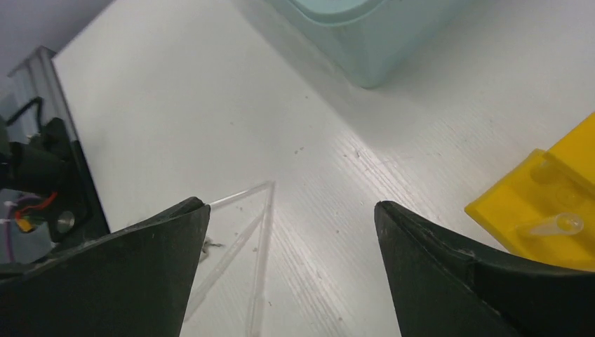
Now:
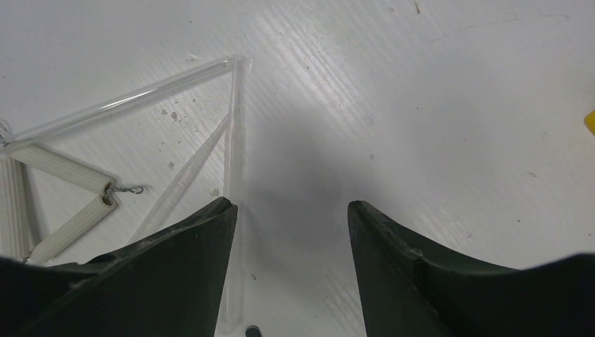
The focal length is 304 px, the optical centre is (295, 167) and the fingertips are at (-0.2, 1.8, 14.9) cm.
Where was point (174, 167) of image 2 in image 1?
[237, 235]
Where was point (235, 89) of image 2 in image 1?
[269, 196]
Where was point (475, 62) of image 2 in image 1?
[392, 178]
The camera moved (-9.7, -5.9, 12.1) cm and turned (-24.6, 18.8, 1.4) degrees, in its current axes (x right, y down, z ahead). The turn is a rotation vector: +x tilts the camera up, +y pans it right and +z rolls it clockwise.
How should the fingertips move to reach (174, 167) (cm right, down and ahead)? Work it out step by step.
In image 1: (237, 235)
Lens distortion: small
Without the rotation = (237, 235) rotated by (24.6, -18.8, -1.4) degrees = (122, 104)
Disparity in y = 104 − 167 = -63 px
Pixels from centre = 104 − 167 = -63 px
Depth = (focal length × move down − pixels from centre × move ahead) / disparity = (304 × (-5.9) − (-63) × 12.1) / (-63) = (-1793.6 − (-762.3)) / (-63) = -1031.3 / (-63) = 16.4 cm
Right of the camera = (x − centre x) × depth / focal length = (174 − 295) × 16.4 / 304 = -6.5 cm
Down from the camera = (y − centre y) × depth / focal length = (167 − 167) × 16.4 / 304 = 0.0 cm
From the fingertips = (right, down, depth) − fingertips = (-6.5, 0.0, 16.4) − (-0.2, 1.8, 14.9) = (-6.3, -1.8, 1.5) cm
Between the fingers? no
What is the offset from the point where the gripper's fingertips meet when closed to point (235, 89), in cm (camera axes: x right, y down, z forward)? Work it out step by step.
In image 1: (269, 196)
Lens distortion: small
Without the rotation = (269, 196) rotated by (24.6, -18.8, -1.4) degrees = (154, 59)
Disparity in x = 154 − 235 = -81 px
Pixels from centre = 154 − 295 = -141 px
Depth = (focal length × move right − pixels from centre × move ahead) / disparity = (304 × (-9.7) − (-141) × 12.1) / (-81) = (-2948.8 − (-1706.1)) / (-81) = -1242.7 / (-81) = 15.3 cm
Right of the camera = (x − centre x) × depth / focal length = (235 − 295) × 15.3 / 304 = -3.0 cm
Down from the camera = (y − centre y) × depth / focal length = (89 − 167) × 15.3 / 304 = -3.9 cm
From the fingertips = (right, down, depth) − fingertips = (-3.0, -3.9, 15.3) − (-0.2, 1.8, 14.9) = (-2.8, -5.7, 0.4) cm
Between the fingers? no
